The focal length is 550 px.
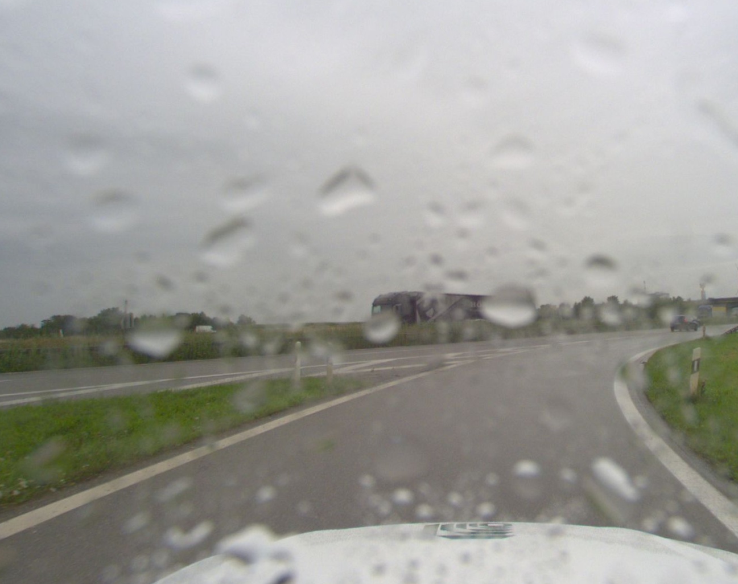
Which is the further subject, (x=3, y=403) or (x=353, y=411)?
(x=3, y=403)

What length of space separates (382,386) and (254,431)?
4.77 m

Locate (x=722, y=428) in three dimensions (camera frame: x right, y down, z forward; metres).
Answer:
(4.54, 1.73, 6.38)

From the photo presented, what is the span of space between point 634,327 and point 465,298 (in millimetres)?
23499

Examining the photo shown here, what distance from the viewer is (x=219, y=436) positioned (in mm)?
7386

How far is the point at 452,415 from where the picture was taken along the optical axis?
27.8 feet

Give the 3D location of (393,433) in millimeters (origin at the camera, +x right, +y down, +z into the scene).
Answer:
(362, 1840, 7269)

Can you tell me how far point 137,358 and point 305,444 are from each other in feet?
59.1

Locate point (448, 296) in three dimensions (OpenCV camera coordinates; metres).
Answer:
(7.37, 0.41, 49.01)

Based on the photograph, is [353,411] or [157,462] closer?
[157,462]

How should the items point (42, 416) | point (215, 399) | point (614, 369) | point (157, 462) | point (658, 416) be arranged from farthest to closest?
point (614, 369) → point (215, 399) → point (42, 416) → point (658, 416) → point (157, 462)

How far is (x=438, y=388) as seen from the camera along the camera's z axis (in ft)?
38.1

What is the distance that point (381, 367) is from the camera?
55.2 feet

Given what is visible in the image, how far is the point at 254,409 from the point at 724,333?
120ft

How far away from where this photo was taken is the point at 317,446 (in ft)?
21.7

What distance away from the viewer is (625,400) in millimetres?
9306

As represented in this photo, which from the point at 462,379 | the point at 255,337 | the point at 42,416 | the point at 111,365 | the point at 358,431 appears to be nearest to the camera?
the point at 358,431

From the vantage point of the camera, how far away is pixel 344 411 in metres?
8.94

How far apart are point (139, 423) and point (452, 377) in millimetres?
7277

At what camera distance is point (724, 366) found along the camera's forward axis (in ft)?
48.1

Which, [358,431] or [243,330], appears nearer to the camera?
[358,431]

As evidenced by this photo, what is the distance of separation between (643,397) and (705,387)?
1585 millimetres

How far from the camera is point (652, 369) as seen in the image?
1332cm
